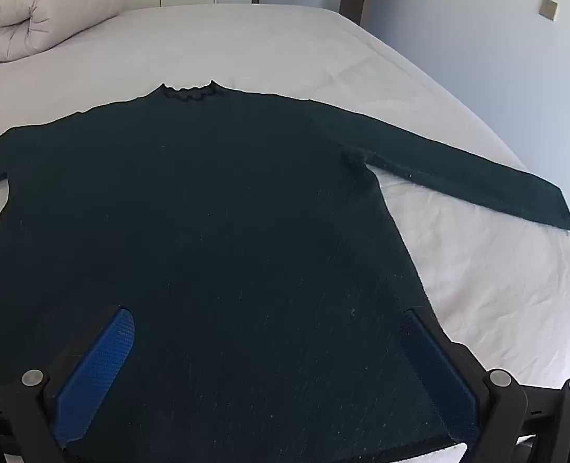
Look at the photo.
[INFO] further back: the surface at [233, 225] or the surface at [412, 40]: surface at [412, 40]
[INFO] depth reading for the surface at [447, 67] (mm): 1453
[INFO] sensor-to-surface at [398, 1] distance (mm): 1670
[INFO] direct distance the surface at [398, 1]–the surface at [447, 67] (mm): 692
